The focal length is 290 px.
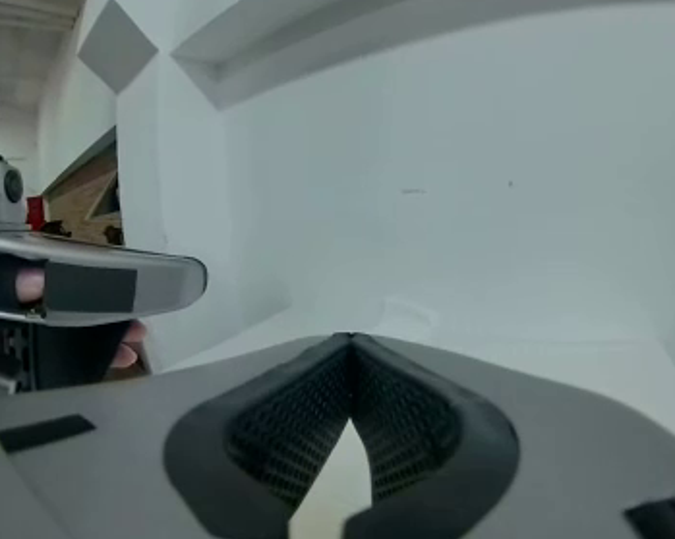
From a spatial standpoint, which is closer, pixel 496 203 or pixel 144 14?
pixel 496 203

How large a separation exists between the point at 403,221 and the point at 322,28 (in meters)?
0.475

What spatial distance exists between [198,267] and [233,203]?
71.8 centimetres

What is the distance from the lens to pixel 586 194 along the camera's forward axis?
357 mm

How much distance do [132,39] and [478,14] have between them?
0.886 m

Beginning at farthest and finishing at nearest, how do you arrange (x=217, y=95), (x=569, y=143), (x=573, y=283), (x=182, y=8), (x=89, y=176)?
1. (x=89, y=176)
2. (x=217, y=95)
3. (x=182, y=8)
4. (x=573, y=283)
5. (x=569, y=143)

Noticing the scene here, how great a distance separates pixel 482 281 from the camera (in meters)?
0.492

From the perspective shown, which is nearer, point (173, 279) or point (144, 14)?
point (173, 279)

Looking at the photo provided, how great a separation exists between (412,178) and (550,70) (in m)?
0.306

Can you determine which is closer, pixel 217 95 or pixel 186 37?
pixel 186 37

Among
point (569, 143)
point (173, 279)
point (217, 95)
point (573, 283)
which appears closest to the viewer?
point (173, 279)

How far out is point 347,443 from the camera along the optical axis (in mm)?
357

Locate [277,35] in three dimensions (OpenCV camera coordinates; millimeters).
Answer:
(-166, -575, 576)

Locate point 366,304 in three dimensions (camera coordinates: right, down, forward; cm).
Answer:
(6.1, 7.6, 64.0)

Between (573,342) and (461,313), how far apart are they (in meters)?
0.205

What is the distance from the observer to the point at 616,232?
0.349 meters

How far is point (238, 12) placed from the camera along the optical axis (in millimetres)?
468

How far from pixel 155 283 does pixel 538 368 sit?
1.634 feet

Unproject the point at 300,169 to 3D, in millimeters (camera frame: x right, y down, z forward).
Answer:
(-88, -227, 642)

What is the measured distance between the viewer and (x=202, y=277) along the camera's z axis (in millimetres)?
156

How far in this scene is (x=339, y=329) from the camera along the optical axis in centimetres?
64.6

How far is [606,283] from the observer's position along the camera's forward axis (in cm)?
37.8

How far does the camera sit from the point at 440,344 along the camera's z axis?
0.525 m
